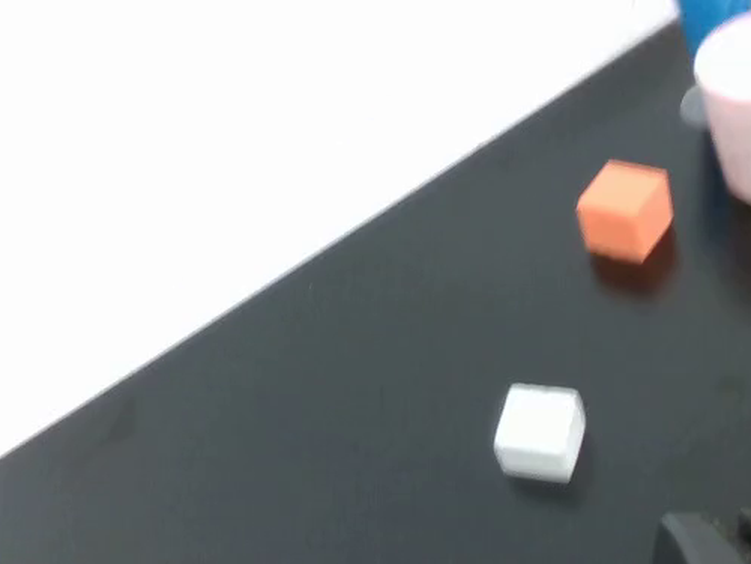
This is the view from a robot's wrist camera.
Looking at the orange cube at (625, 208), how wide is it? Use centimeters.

5.7cm, roughly.

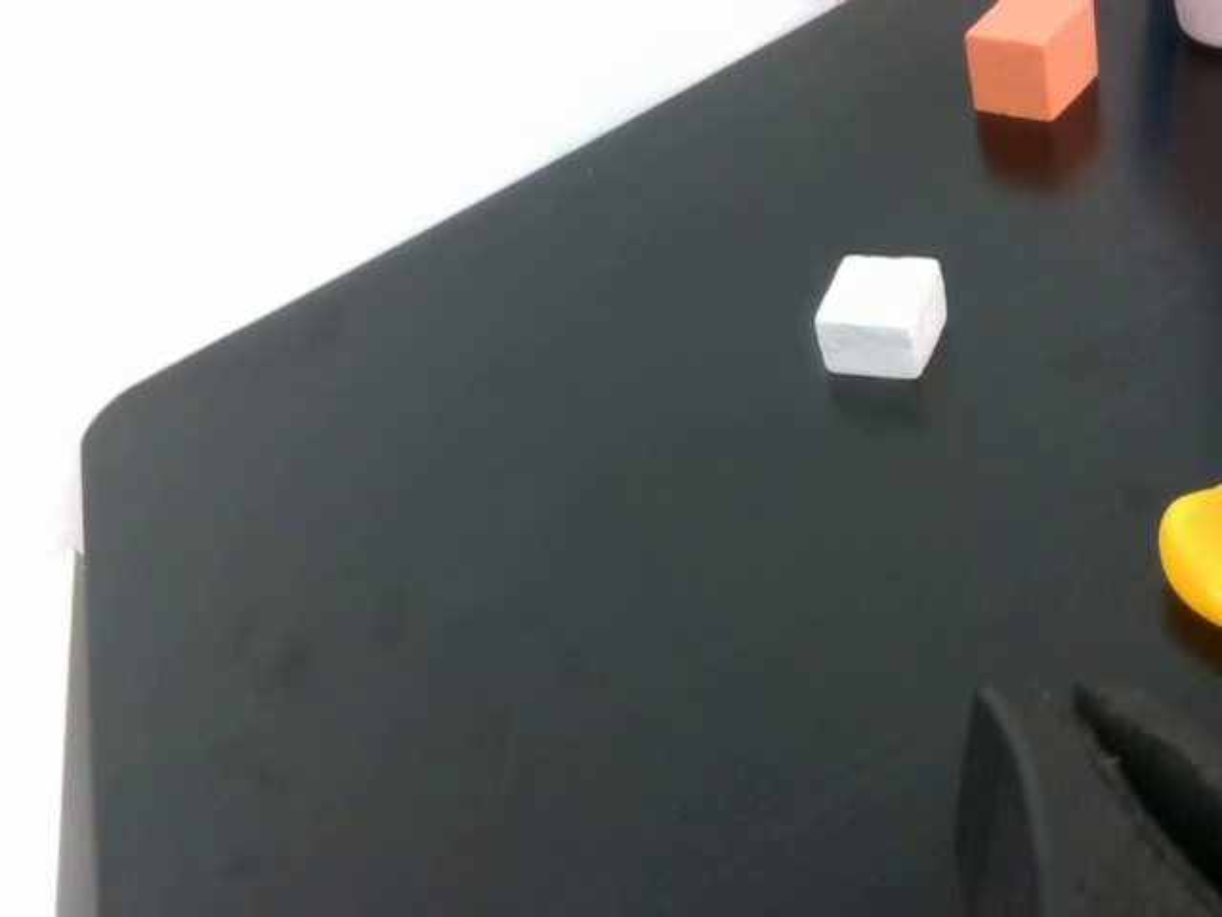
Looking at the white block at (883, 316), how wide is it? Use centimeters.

4.7cm, roughly.

